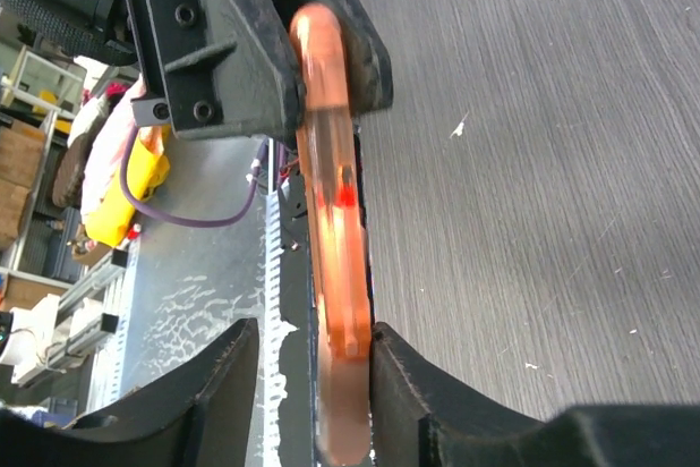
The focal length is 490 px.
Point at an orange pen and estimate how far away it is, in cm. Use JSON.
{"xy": [326, 144], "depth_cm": 11.2}
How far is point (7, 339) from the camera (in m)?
0.926
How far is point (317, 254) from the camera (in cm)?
12.4
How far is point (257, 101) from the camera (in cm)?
12.5
